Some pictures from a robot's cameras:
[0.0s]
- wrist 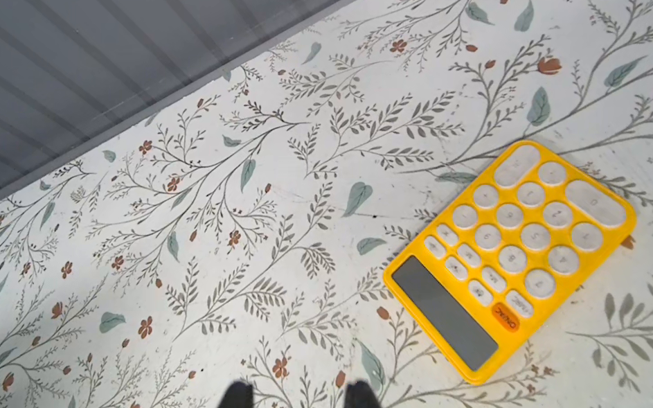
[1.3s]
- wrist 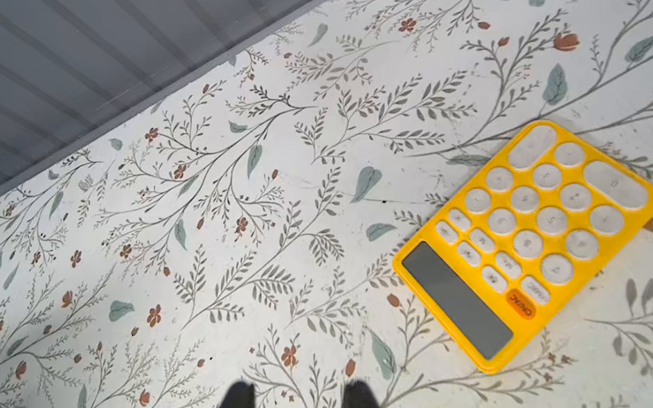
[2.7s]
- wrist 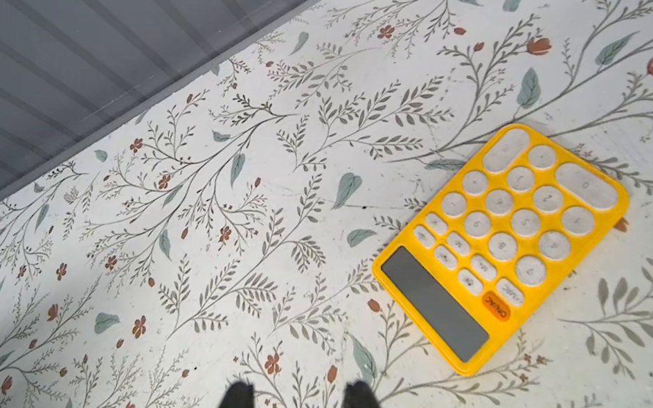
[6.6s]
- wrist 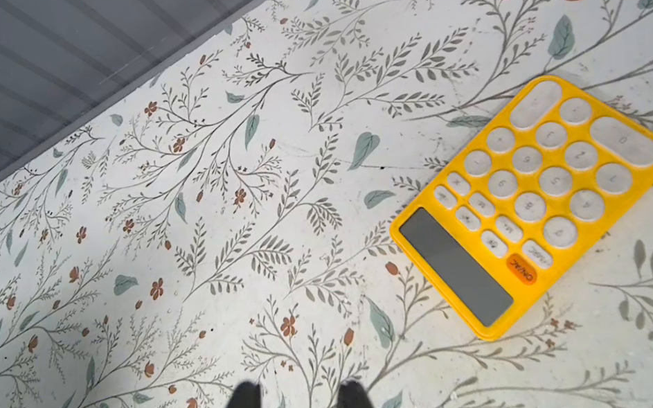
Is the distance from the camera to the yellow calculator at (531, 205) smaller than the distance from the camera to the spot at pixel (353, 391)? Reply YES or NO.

NO

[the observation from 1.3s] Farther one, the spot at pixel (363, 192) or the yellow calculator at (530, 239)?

spot at pixel (363, 192)

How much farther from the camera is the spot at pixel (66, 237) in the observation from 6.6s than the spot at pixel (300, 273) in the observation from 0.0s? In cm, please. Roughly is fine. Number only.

13

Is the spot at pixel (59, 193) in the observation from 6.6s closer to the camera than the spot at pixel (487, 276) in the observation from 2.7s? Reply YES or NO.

NO

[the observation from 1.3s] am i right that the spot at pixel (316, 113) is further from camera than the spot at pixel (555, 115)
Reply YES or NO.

YES

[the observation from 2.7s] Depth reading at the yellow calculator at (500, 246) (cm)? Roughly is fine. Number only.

29

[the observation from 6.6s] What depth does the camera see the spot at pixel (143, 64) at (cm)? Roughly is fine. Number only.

55

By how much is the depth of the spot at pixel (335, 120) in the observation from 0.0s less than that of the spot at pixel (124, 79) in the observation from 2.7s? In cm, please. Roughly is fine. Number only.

12

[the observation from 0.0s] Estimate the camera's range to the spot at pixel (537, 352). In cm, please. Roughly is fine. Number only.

29

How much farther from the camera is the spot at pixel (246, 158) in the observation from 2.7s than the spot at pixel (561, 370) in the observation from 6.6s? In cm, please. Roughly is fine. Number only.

17

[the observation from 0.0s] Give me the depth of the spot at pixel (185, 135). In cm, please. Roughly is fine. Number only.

50

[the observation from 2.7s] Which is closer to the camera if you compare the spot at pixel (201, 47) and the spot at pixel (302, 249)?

spot at pixel (302, 249)

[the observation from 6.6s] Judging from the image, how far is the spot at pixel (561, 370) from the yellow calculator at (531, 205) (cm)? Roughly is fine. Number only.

8

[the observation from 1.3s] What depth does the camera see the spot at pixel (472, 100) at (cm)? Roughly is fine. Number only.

35

